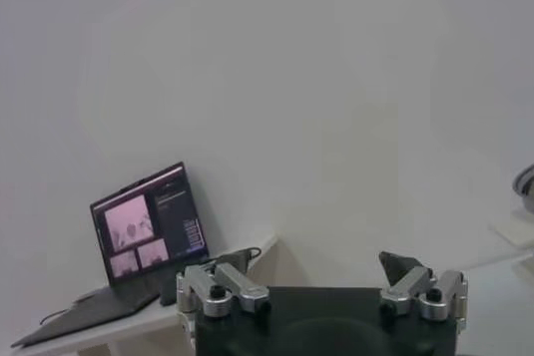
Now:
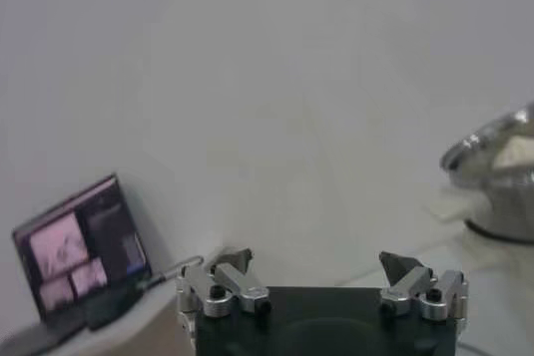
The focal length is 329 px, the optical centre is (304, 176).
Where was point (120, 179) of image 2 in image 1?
[186, 168]
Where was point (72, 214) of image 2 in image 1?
[142, 196]
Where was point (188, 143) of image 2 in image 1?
[251, 138]
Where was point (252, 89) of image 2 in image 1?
[316, 91]
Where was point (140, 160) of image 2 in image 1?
[205, 151]
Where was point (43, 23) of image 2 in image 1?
[130, 20]
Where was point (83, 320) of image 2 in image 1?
[154, 292]
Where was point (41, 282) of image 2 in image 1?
[112, 253]
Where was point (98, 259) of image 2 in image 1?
[161, 238]
